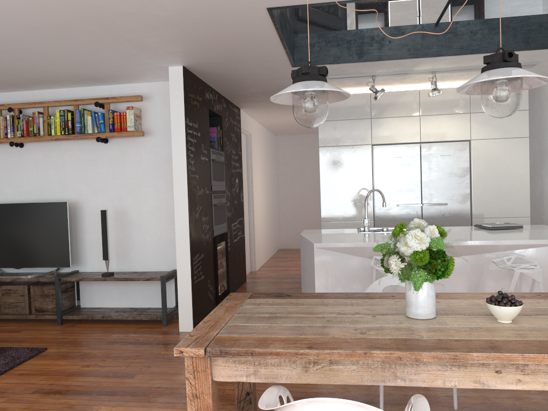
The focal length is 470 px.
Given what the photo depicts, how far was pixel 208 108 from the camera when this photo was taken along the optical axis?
17.2 feet

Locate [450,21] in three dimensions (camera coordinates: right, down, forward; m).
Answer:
(1.61, -1.68, 4.34)

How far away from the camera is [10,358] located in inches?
153

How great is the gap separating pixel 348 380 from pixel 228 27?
2.62m

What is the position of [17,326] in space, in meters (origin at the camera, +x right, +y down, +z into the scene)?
(-2.65, 1.25, 4.90)

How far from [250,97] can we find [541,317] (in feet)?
15.2

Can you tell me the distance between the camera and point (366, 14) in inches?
161

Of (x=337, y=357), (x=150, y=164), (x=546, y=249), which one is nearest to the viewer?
(x=337, y=357)

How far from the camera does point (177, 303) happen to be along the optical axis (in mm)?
5096

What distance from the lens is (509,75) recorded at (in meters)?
1.89

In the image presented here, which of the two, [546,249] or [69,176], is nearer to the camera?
[546,249]

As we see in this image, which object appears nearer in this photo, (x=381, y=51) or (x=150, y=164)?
(x=381, y=51)

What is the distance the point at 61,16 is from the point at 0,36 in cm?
69

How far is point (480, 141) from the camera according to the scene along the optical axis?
550cm

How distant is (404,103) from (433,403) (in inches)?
145

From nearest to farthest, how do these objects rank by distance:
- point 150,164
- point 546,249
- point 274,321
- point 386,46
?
1. point 274,321
2. point 546,249
3. point 386,46
4. point 150,164

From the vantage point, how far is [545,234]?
153 inches

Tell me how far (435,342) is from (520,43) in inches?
140

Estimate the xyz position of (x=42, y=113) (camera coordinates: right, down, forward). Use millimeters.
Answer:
(-2506, -997, 5127)

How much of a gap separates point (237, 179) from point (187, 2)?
12.1ft

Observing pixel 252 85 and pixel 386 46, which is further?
pixel 252 85

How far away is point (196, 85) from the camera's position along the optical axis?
190 inches

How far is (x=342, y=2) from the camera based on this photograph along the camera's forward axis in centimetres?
302
